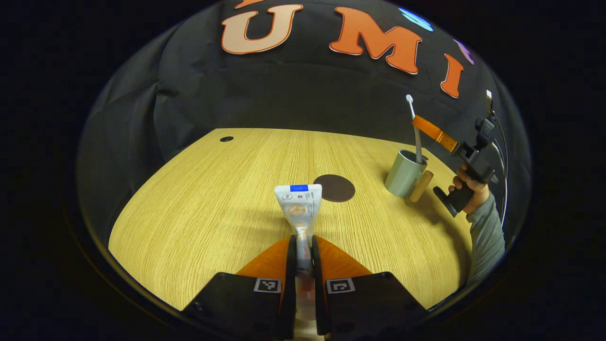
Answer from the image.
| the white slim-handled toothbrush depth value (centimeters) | 22.2 |
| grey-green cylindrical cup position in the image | 405,173 |
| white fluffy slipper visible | NO |
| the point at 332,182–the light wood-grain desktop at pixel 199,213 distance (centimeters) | 27.7 |
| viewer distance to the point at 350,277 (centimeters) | 6.8 |
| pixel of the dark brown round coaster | 334,187 |
